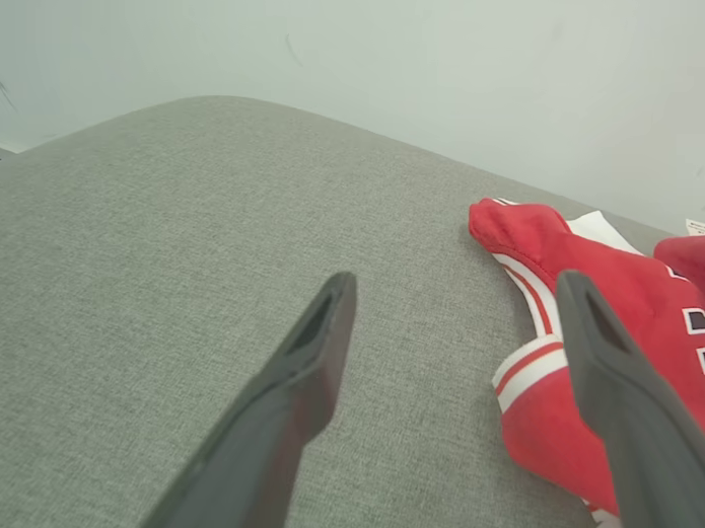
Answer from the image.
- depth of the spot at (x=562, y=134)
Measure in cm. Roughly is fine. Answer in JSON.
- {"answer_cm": 59}
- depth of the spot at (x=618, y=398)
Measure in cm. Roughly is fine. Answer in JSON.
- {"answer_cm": 7}
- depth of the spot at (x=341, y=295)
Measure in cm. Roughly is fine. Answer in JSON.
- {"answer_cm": 10}
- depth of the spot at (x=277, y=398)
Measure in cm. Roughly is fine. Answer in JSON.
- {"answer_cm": 8}
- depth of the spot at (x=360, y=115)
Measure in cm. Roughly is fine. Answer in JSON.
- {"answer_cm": 67}
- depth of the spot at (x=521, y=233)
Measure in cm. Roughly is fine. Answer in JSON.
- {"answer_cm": 28}
